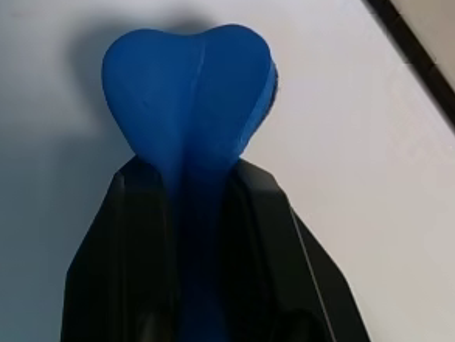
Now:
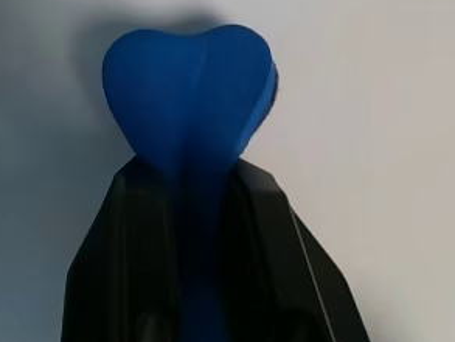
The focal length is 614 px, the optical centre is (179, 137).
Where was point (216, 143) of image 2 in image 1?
moved
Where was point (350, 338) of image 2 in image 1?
on the gripper
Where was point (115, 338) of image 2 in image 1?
on the gripper
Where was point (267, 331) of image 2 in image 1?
on the gripper
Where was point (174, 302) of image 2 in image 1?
on the gripper
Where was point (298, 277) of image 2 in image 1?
on the gripper
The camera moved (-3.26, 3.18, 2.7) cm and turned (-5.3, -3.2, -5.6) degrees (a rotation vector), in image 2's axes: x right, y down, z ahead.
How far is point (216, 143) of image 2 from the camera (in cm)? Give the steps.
In image 1: it moved, so can't triangulate
Estimated depth ≈ 12.7 cm
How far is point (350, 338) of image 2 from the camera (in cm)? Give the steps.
In image 1: it moves with the camera, so can't triangulate
Estimated depth ≈ 8.5 cm
